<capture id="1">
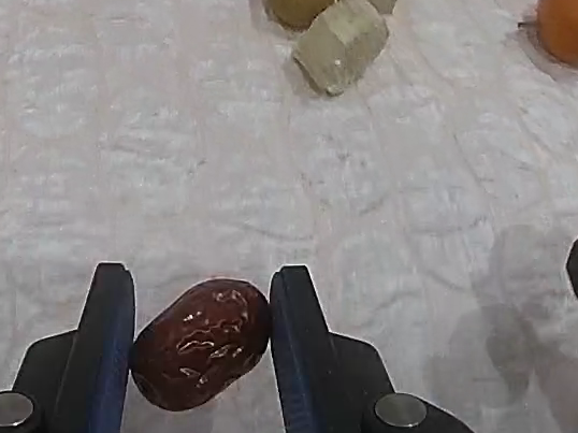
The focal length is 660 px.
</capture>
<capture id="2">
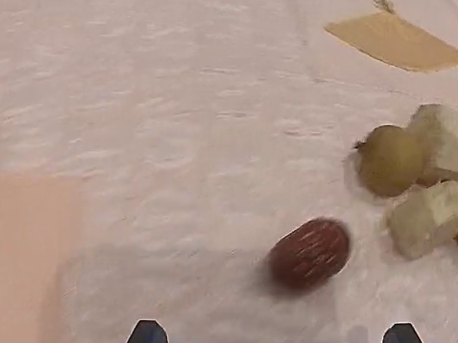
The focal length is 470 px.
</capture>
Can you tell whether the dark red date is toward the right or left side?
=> Right.
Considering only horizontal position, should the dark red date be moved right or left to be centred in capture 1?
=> Right.
